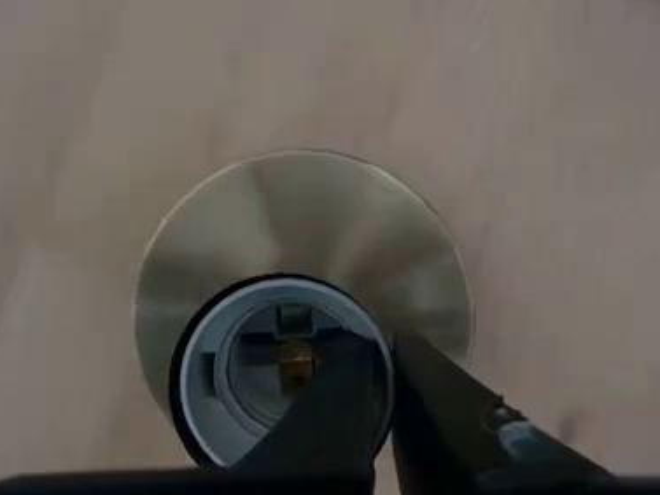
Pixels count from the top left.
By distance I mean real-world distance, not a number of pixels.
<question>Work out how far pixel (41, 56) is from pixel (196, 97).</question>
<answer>About 47 millimetres.</answer>
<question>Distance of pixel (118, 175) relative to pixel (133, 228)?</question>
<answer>About 16 millimetres.</answer>
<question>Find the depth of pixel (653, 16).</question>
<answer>About 168 millimetres.</answer>
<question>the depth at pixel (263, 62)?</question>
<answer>About 167 millimetres.</answer>
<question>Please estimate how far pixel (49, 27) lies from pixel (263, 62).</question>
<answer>About 63 millimetres.</answer>
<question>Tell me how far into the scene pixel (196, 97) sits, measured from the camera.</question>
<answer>About 167 millimetres.</answer>
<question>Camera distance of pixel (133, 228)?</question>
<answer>About 167 millimetres.</answer>
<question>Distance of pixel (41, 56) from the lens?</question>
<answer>About 166 millimetres.</answer>
